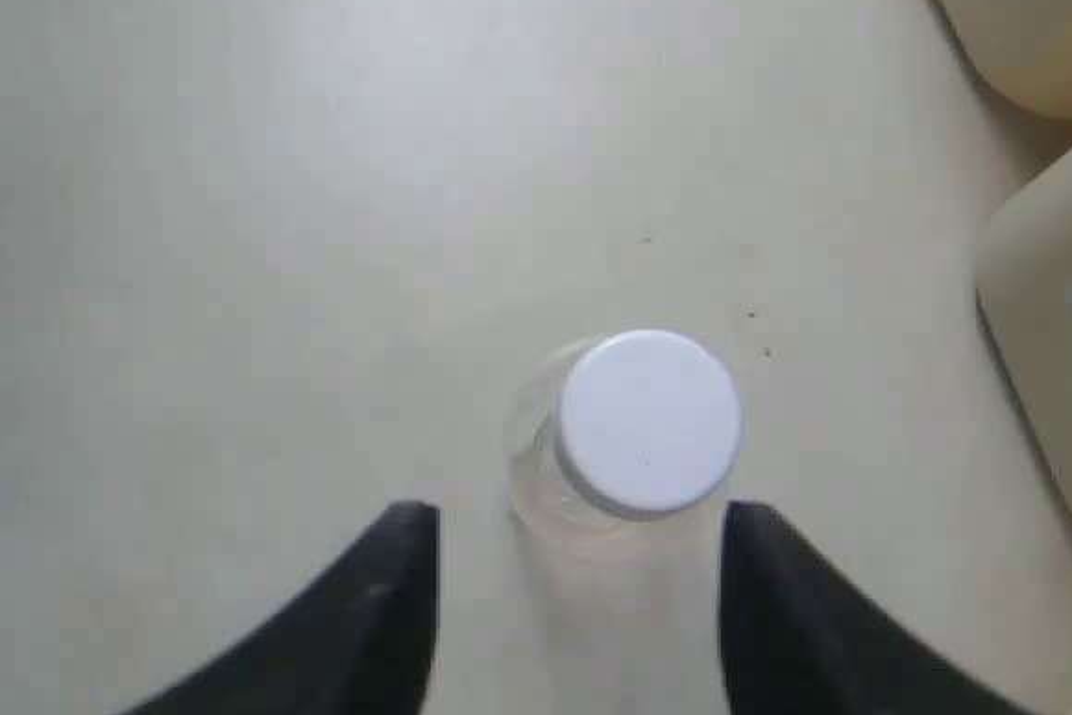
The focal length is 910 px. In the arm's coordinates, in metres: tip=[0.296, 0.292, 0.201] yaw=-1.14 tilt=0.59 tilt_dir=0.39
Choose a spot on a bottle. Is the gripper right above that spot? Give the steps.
Bottle: at (638, 438)
Going straight down, the gripper lands at: (555, 546)
Gap right in the picture ≈ 0.014 m
Gap up in the picture ≈ 0.023 m
Picture right, in the arm's axes = (cos(yaw), sin(yaw)) = (cos(-1.14), sin(-1.14)) = (0.418, -0.909)
Picture up, in the arm's axes = (-sin(yaw), cos(yaw)) = (0.909, 0.418)
Move = gap right × picture right + gap up × picture up = 0.014 × (0.418, -0.909) + 0.023 × (0.909, 0.418) = (0.027, -0.003) m
New position = tip + move = (0.296, 0.292) + (0.027, -0.003) = (0.323, 0.289) m
Distance to move = √(0.027² + (-0.003)²) = 0.027 m
Lined up (within 0.02 m)? 0.027 ≥ 0.02, so no
